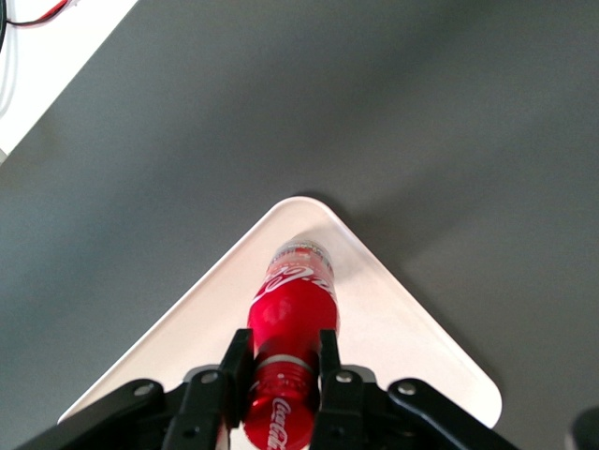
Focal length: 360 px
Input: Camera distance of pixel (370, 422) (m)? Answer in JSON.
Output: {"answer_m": 0.080}
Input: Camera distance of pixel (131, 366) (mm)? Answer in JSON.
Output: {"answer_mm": 342}
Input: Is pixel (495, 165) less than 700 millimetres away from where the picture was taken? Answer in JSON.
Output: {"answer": true}
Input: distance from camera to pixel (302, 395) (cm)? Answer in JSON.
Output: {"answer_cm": 11.9}
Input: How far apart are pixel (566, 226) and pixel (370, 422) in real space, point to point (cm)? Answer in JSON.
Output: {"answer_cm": 28.3}
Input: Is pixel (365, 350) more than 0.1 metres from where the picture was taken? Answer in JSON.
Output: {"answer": true}
